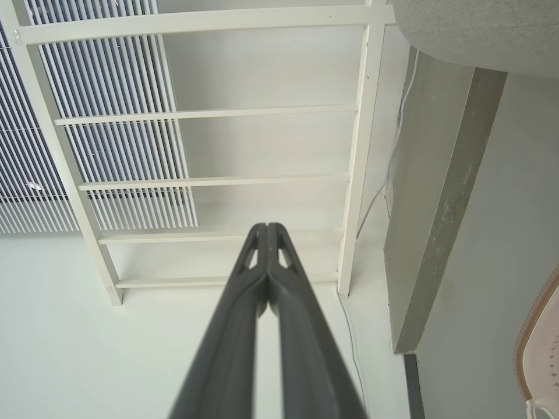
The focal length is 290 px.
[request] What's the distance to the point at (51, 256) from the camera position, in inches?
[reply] About 42.1 inches from the camera.
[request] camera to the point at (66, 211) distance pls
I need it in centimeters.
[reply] About 105.2 centimeters from the camera.
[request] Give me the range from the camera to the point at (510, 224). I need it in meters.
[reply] Depth: 0.601 meters.
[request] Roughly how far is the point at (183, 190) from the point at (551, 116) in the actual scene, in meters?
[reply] Roughly 0.874 meters in a straight line.
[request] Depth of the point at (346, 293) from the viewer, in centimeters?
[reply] Roughly 105.0 centimeters from the viewpoint.
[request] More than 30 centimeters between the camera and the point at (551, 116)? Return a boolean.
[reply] true
